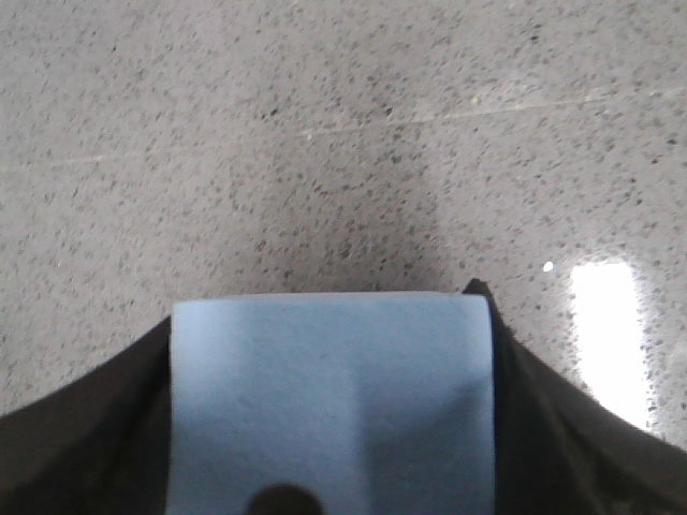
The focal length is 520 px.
Operator: If I'm looking through this camera, how far away is the point at x=622, y=234?
A. 0.098 m
B. 0.201 m
Robot: B
Operator: If I'm looking through this camera, how far away is the point at x=137, y=72?
A. 0.586 m
B. 0.061 m
C. 0.275 m
D. 0.129 m
Robot: C
Operator: If I'm looking through this camera, how far away is the point at x=624, y=162?
A. 0.205 m
B. 0.138 m
Robot: A
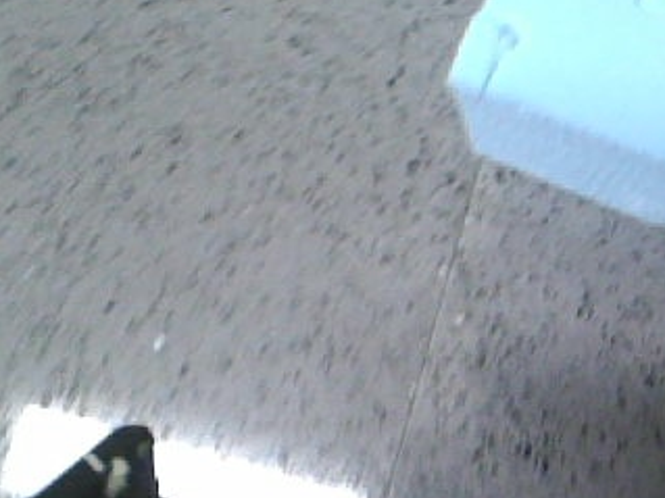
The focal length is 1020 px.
Operator: If I'm looking through this camera, how far away is the point at x=207, y=140?
A. 1.652 m
B. 0.904 m
C. 0.495 m
D. 0.271 m
Robot: D
Operator: If I'm looking through this camera, how far away is the point at x=219, y=105?
A. 0.271 m
B. 0.553 m
Robot: A
Operator: If I'm looking through this camera, how far away is the point at x=301, y=13?
A. 0.499 m
B. 0.271 m
C. 0.147 m
D. 0.080 m
Robot: B
